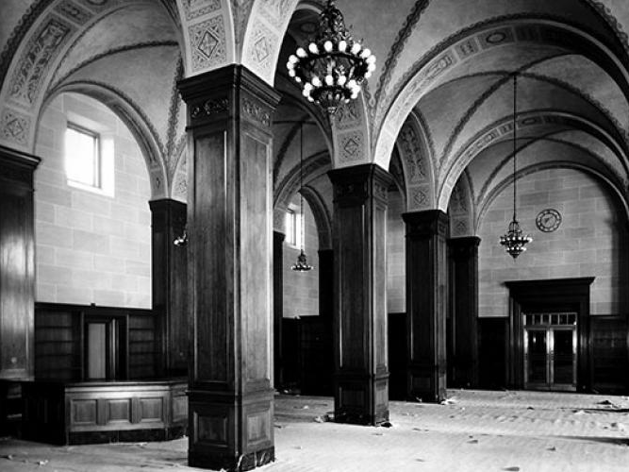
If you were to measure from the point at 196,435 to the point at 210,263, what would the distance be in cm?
198

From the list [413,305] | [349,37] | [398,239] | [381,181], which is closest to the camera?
[349,37]

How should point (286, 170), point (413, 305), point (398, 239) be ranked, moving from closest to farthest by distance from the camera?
point (413, 305)
point (286, 170)
point (398, 239)

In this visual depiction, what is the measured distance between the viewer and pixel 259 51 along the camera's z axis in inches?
292

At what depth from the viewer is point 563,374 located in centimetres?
1875

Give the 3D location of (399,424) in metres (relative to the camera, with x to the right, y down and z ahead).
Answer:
(1.51, 3.35, 10.94)

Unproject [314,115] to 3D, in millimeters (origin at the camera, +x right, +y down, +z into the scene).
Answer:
(-2, -2353, 11979)

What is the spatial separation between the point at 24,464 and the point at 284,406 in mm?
7030

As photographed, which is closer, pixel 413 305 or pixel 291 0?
pixel 291 0

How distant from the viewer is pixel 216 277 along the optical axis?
23.2 feet

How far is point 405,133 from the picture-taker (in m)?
14.1

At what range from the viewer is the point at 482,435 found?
9813 mm

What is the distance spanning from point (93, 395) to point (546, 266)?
14799 mm

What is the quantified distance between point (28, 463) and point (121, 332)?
222 inches

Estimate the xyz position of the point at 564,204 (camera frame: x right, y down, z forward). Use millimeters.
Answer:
(7771, -984, 19226)

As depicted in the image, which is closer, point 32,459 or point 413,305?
point 32,459

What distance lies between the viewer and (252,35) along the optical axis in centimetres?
723

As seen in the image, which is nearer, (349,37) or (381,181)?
(349,37)

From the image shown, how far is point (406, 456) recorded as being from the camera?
26.1ft

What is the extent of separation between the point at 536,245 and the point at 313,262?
24.6ft

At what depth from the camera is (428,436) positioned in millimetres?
9558

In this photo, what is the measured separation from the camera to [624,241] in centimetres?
1826

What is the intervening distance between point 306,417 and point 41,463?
5418mm
